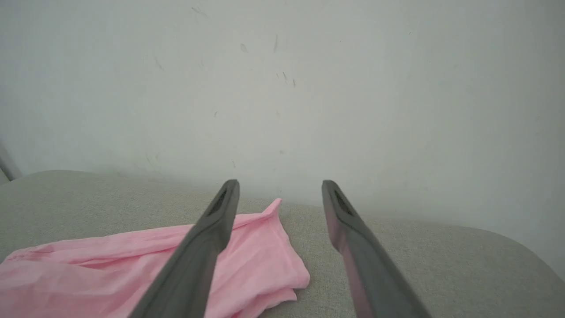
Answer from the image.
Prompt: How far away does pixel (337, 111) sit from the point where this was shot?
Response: about 16 in

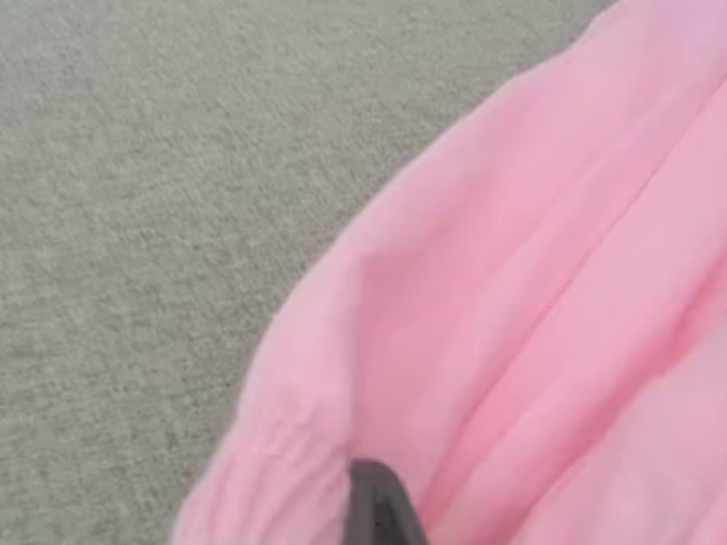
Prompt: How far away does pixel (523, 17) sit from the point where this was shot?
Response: about 10 in

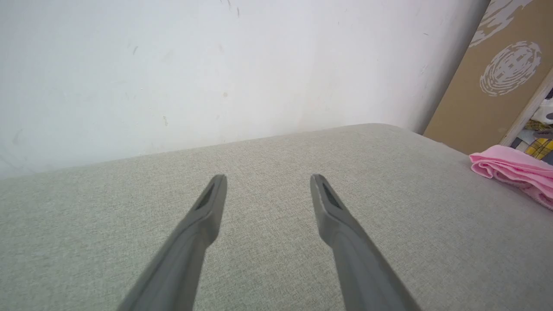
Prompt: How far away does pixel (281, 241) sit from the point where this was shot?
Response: about 7 in

